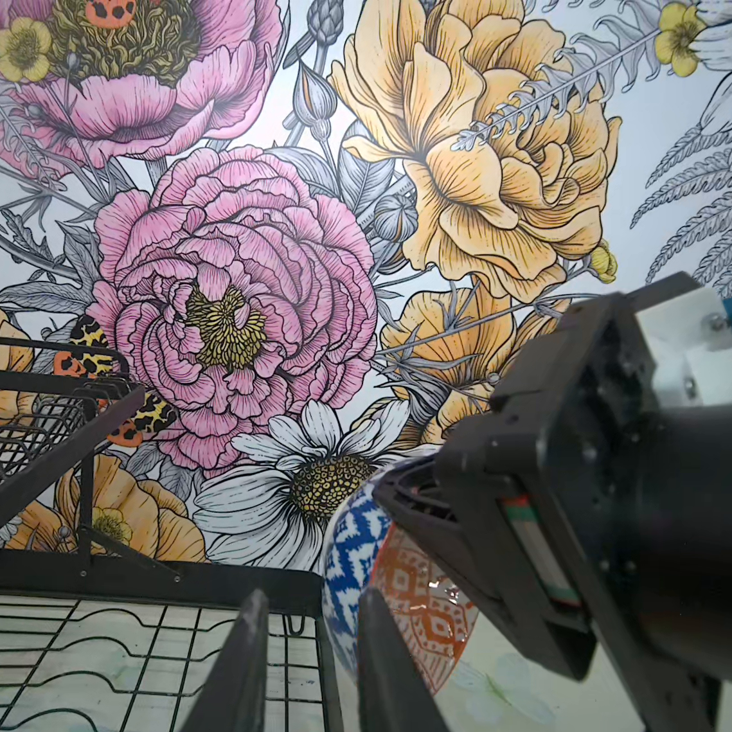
Say whether the dish rack at column 186, row 651 is less than 20 cm from the pincer tips. Answer yes or no.

No

